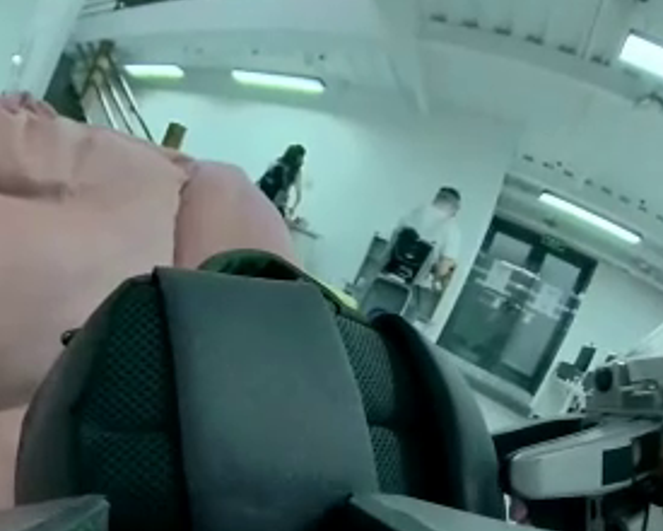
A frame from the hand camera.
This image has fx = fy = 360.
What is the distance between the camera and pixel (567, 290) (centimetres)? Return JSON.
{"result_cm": 564.7}
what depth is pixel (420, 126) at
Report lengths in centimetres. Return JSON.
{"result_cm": 393.1}
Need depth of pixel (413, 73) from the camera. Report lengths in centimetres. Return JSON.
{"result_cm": 317.7}
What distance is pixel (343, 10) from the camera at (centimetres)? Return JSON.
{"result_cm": 304.1}
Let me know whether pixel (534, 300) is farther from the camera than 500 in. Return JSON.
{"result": false}
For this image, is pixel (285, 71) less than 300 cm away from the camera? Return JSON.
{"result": false}
